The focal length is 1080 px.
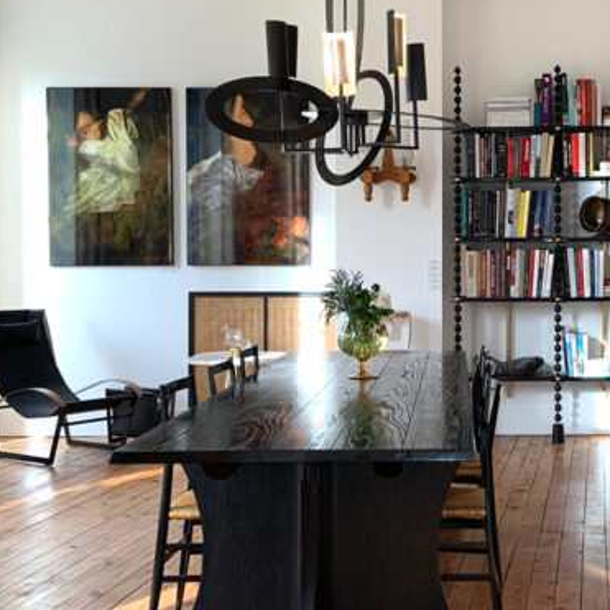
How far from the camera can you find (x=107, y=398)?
6.85m

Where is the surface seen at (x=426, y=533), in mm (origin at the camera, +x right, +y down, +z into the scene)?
(362, 679, 3191)

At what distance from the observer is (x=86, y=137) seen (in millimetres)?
7582

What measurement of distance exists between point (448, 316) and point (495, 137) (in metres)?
1.29

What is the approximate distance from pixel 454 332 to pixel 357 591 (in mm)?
4377

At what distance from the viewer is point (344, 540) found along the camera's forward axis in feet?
10.5

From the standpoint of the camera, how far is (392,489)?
126 inches

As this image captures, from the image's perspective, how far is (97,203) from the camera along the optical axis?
760 centimetres

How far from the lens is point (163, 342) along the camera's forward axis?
7.64 metres

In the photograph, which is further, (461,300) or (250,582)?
(461,300)

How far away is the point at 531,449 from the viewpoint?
6942 mm

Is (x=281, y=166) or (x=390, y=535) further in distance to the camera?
(x=281, y=166)

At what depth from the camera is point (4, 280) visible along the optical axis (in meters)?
7.67

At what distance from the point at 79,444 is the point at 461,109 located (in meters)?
3.45

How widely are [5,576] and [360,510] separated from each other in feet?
5.97

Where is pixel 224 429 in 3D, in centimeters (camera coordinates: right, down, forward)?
(-24, 37, 323)

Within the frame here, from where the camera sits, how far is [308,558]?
9.82 feet

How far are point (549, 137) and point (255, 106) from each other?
203cm

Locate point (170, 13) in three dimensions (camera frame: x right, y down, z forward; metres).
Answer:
(-0.94, -2.03, 7.53)

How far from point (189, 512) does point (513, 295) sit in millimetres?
4172

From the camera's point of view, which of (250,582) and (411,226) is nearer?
(250,582)
